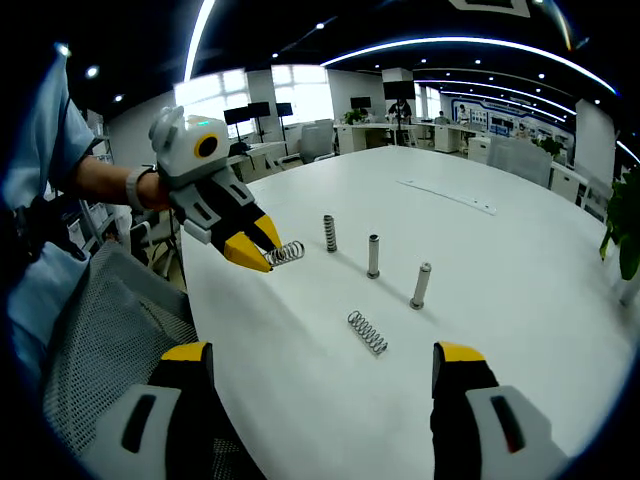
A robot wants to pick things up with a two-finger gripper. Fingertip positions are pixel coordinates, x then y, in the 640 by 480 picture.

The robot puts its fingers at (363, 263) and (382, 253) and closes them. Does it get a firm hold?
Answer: Yes

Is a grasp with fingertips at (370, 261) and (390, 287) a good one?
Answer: No

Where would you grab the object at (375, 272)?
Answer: [[360, 257], [386, 258]]

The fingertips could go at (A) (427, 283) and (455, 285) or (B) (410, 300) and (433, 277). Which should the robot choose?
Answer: B

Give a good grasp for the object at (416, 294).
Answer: [[405, 286], [435, 289]]

